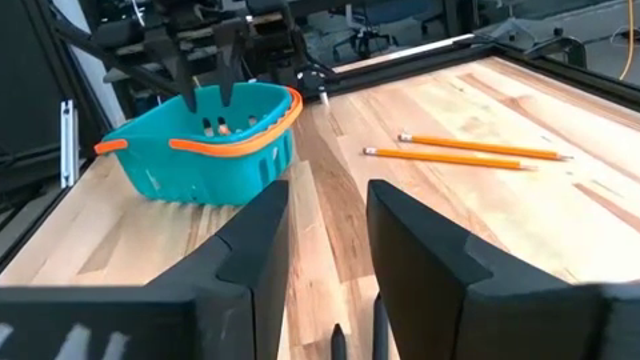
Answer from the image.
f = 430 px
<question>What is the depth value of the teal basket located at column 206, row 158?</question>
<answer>45.6 cm, roughly.</answer>
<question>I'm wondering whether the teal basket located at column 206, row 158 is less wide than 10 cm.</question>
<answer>no</answer>
